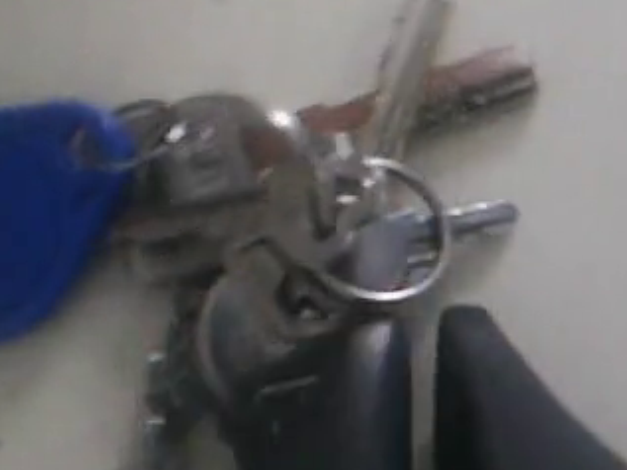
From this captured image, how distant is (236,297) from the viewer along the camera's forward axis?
0.388 feet

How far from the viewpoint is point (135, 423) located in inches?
5.08

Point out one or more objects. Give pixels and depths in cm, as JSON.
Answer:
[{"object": "keys", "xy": [285, 190], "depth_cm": 11.9}]

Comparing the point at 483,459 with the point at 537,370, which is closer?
the point at 483,459

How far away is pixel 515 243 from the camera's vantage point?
0.127m

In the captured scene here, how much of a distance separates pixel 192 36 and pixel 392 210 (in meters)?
0.038

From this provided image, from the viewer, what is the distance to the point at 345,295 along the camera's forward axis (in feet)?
0.380

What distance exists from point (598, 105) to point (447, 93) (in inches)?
0.82

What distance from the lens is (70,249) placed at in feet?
0.404

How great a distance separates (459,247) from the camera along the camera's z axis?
0.127 meters

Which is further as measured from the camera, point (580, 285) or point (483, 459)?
point (580, 285)

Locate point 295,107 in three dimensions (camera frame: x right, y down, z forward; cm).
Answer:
(-0.2, -1.7, 13.1)

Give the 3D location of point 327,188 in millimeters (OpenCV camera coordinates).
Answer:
(2, -6, 117)

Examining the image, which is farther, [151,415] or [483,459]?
[151,415]

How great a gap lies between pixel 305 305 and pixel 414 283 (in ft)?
0.048

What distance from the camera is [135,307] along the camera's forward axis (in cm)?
13.1

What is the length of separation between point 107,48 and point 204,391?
0.160ft

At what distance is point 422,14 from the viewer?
12.7 centimetres
